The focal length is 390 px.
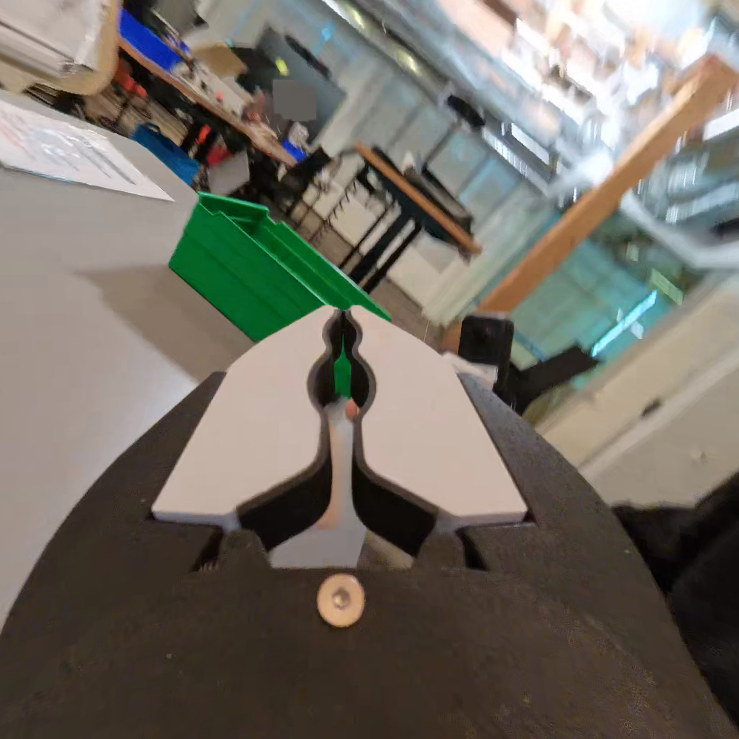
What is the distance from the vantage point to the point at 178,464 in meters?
0.072

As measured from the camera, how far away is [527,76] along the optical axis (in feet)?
12.671

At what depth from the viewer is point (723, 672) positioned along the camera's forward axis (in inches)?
10.07

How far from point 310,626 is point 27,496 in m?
0.227

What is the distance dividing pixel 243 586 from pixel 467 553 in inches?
1.29

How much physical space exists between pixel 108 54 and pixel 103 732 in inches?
20.09

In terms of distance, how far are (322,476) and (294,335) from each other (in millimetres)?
45

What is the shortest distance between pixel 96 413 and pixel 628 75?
454.0 cm

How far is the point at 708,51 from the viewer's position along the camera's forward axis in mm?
2135

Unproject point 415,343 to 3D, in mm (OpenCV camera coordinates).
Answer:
(11, -8, 104)

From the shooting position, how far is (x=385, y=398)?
0.087 metres

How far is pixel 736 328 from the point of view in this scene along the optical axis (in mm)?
3018

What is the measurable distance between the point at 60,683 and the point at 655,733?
0.206 ft

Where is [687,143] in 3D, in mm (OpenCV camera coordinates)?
(2074, -1505, 2574)

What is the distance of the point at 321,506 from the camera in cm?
8.0

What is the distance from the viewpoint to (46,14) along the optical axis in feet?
0.888

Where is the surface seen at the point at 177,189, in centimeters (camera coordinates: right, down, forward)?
(-37.8, -35.5, 71.4)

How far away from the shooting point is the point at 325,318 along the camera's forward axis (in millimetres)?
112
